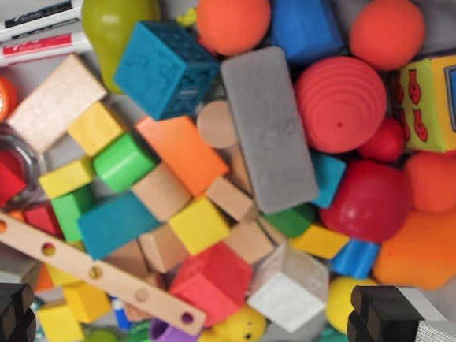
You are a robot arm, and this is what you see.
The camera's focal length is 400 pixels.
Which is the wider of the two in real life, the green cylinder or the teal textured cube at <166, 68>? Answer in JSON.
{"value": "teal textured cube"}
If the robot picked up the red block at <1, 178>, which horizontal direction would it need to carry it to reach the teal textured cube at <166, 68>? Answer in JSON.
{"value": "right"}
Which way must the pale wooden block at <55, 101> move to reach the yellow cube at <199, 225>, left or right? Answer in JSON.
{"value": "right"}
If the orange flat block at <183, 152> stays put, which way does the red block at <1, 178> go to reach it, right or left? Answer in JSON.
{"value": "right"}
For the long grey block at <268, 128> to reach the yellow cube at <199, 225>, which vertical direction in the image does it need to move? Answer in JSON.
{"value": "down"}
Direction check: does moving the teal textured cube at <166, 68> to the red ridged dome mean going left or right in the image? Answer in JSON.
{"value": "right"}
